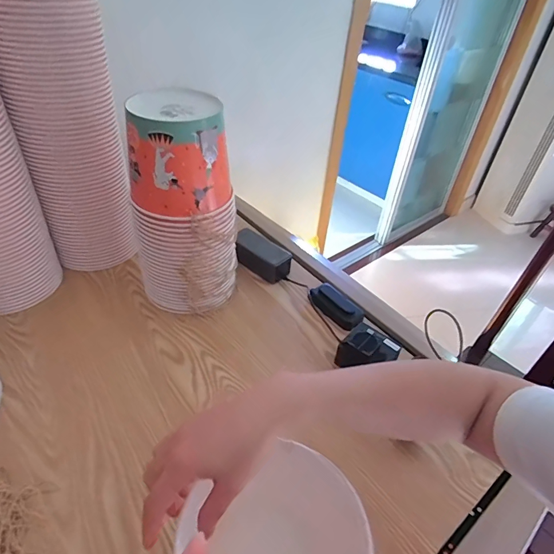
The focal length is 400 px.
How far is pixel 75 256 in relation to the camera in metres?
0.740

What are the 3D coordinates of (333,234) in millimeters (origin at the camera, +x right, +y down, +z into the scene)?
(312, -236, 2216)

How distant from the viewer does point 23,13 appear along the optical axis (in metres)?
0.528

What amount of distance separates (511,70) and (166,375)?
2.441 m

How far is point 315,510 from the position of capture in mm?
442

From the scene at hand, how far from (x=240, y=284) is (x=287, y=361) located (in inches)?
7.90

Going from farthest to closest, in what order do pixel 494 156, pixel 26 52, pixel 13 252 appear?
1. pixel 494 156
2. pixel 13 252
3. pixel 26 52

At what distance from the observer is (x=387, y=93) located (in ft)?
7.050

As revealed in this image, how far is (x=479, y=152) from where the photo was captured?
2.352 m

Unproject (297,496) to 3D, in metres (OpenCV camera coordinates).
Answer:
(0.023, 0.245, 0.447)

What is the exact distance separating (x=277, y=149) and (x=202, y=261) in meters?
0.956

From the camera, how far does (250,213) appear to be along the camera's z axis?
37.07 inches

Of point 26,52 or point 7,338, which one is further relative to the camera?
point 7,338

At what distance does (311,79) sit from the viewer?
1.379 m

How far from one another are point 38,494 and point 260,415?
0.326 metres

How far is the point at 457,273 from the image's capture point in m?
2.115

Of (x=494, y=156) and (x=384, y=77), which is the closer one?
(x=384, y=77)

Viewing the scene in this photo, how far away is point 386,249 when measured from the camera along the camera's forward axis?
2.332 metres

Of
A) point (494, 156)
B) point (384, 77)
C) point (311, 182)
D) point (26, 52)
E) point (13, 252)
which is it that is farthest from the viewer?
point (494, 156)

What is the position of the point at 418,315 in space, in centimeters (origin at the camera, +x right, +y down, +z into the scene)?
(73.1, 19.6, 206.9)

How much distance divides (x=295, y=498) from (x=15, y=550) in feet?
0.971

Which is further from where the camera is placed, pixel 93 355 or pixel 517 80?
pixel 517 80

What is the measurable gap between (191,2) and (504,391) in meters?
1.692
